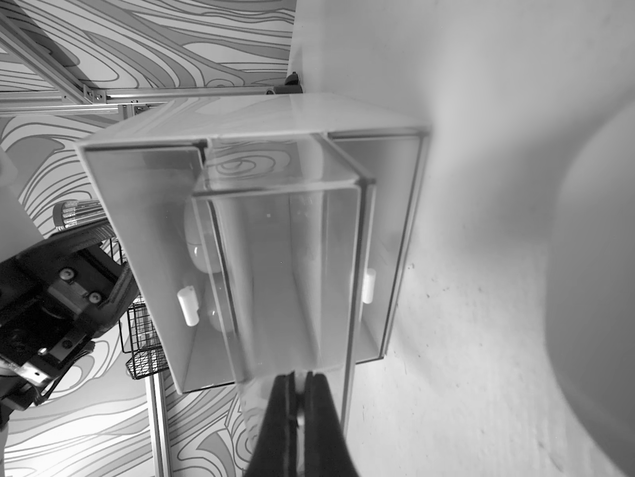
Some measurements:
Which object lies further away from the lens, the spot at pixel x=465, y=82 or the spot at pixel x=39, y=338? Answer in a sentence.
The spot at pixel x=39, y=338 is farther.
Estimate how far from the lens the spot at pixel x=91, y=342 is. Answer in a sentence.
It's 19.0 cm away.
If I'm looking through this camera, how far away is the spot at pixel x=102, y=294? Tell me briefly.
Close to 17.4 cm.
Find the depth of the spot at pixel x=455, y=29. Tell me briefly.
Around 10.3 cm.
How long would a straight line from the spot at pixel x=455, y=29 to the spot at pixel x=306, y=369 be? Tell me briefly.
~14.8 cm
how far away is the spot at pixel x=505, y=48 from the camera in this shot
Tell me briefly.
8.5 cm or so.
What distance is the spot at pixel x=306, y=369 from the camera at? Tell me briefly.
13.0 cm from the camera.
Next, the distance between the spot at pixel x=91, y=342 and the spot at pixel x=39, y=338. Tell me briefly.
~3.4 cm
